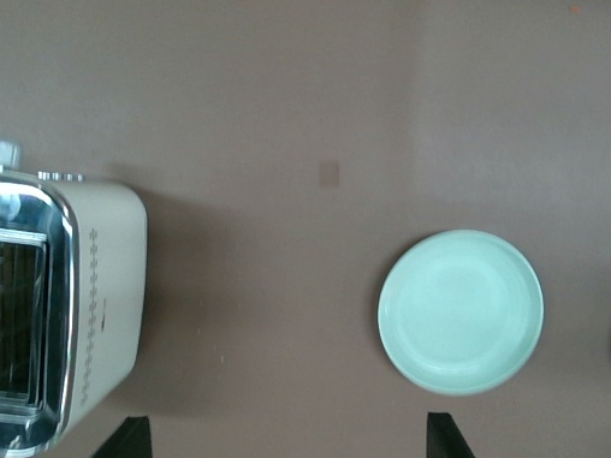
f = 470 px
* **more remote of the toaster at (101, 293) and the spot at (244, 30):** spot at (244, 30)
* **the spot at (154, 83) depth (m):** 0.56
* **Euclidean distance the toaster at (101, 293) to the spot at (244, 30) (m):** 0.33
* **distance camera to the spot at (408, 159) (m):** 0.56
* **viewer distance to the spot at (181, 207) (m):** 0.57
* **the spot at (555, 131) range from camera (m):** 0.55
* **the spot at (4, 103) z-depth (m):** 0.57
